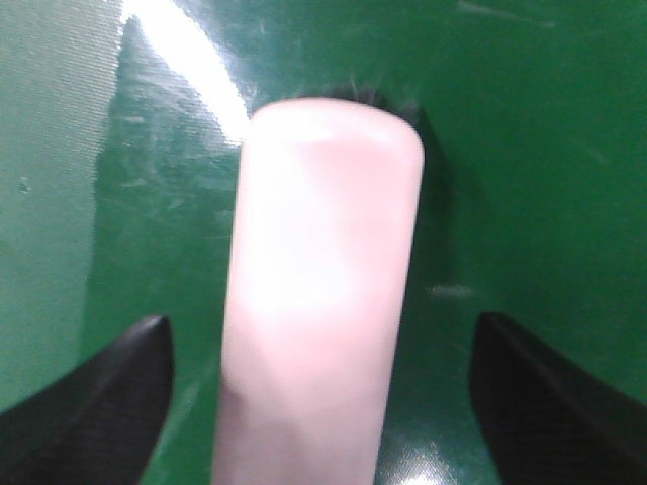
<question>How far is the spot at pixel [333, 211] from where the picture was taken, in centimetres? Reply in plain English.</question>
<answer>By my estimate, the spot at pixel [333, 211] is 10.0 cm from the camera.</answer>
<question>Please tell me the depth of the spot at pixel [297, 384] as seen from the camera. (in centimetres) Reply in plain English.</question>
<answer>The image puts the spot at pixel [297, 384] at a depth of 10.9 cm.</answer>
<question>How far away does the spot at pixel [340, 125] sit from the point where this was shot, in centimetres? Reply in plain English.</question>
<answer>The depth at the spot at pixel [340, 125] is 9.7 cm.</answer>
<question>What's the z-distance of the spot at pixel [363, 153] from the camera, in centimetres? Reply in plain English.</question>
<answer>From the lens, the spot at pixel [363, 153] is about 9.7 cm away.</answer>
<question>the depth at the spot at pixel [47, 86], in centimetres? Reply in plain English.</question>
<answer>The camera sees the spot at pixel [47, 86] at a depth of 15.7 cm.</answer>
<question>How distant is the spot at pixel [340, 125] from the spot at pixel [363, 153], in centimetres? Reply in plain English.</question>
<answer>The Euclidean distance from the spot at pixel [363, 153] to the spot at pixel [340, 125] measures 0.7 cm.</answer>
